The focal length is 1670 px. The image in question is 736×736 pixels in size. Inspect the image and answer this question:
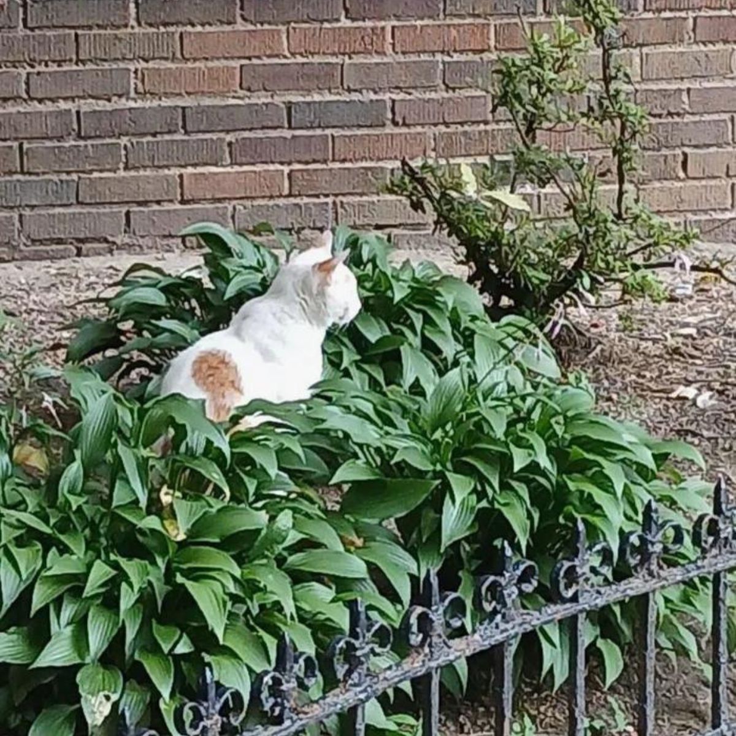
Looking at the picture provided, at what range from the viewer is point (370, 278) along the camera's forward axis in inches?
200

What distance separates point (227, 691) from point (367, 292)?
8.61 feet

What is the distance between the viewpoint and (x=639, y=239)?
5.52m

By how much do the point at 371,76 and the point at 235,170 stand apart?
2.35 ft

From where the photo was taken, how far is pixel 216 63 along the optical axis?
7121mm

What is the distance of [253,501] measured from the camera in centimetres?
357

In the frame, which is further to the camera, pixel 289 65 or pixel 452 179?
pixel 289 65

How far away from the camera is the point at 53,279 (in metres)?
6.98

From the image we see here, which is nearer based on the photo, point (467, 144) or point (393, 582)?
point (393, 582)

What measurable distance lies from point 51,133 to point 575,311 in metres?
2.48

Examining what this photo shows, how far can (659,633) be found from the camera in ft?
12.4

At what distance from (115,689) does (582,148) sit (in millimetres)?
4941

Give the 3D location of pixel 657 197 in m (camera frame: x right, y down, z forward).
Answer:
(1.31, -0.77, 7.53)

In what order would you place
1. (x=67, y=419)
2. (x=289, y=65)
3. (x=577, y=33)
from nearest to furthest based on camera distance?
(x=67, y=419) < (x=577, y=33) < (x=289, y=65)

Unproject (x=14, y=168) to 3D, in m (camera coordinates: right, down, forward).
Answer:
(-1.51, -0.85, 7.13)

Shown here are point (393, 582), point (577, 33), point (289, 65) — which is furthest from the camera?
point (289, 65)

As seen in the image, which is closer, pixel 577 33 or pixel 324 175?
pixel 577 33

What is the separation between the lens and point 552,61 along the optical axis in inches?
210

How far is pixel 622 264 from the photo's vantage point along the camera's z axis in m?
5.31

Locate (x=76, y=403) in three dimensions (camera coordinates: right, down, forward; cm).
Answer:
(-74, 9, 425)

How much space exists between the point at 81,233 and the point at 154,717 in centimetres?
442

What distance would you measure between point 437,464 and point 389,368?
3.46ft

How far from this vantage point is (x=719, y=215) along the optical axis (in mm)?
7609
